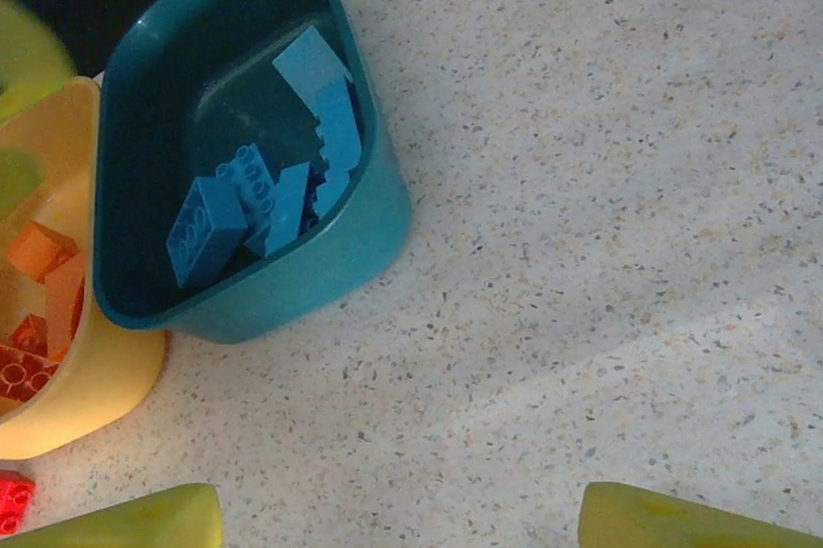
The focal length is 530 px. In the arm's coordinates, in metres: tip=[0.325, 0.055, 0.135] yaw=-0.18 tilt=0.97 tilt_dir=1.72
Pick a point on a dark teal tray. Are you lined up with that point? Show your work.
Dark teal tray: pixel (194, 91)
Spot straight below the gripper: (545, 533)
Offset right in the image ≈ -0.207 m
Offset up in the image ≈ 0.300 m
Image right, in the arm's axes = (cos(yaw), sin(yaw)) = (cos(-0.18), sin(-0.18)) = (0.984, -0.179)
Image up, in the arm's axes = (-sin(yaw), cos(yaw)) = (0.179, 0.984)
Move = offset right × image right + offset up × image up = -0.207 × (0.984, -0.179) + 0.300 × (0.179, 0.984) = (-0.150, 0.332) m
Goal = tip + move = (0.325, 0.055) + (-0.150, 0.332) = (0.175, 0.387) m
Distance to move = √((-0.150)² + 0.332²) = 0.364 m
Lined up (within 0.02 m)? 0.364 ≥ 0.02, so no
